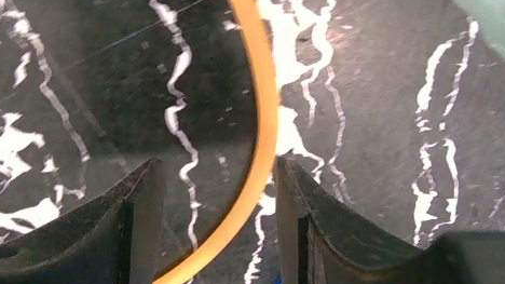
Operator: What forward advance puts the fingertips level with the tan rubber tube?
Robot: 2.9 cm.
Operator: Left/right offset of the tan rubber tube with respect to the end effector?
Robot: Right: 1.5 cm.
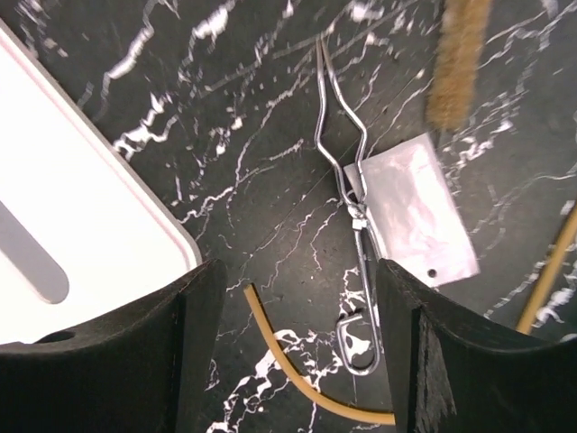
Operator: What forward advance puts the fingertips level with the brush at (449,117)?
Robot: 11.8 cm.
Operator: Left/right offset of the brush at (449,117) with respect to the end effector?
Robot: Right: 8.9 cm.
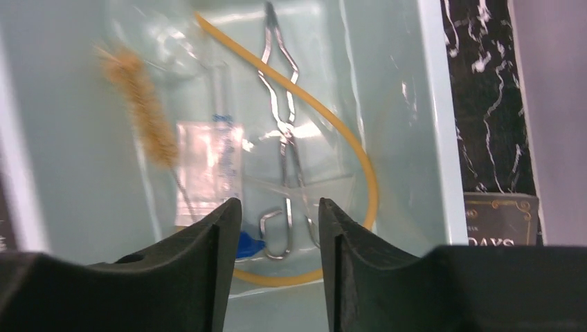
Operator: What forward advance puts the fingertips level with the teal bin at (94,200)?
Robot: 1.9 cm.
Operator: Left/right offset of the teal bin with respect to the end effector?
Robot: Left: 11.1 cm.
